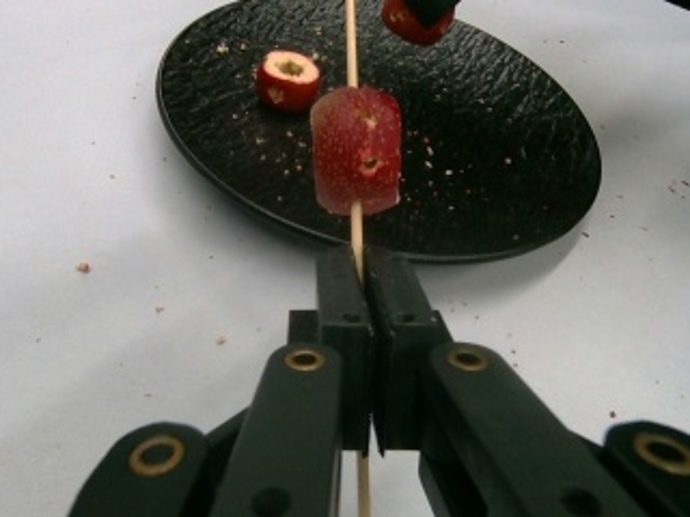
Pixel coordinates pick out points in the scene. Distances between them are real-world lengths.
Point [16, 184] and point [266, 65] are 0.12 meters apart.
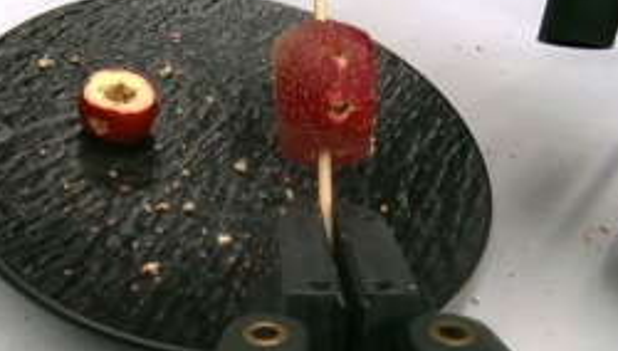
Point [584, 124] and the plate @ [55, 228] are 0.29 meters apart.
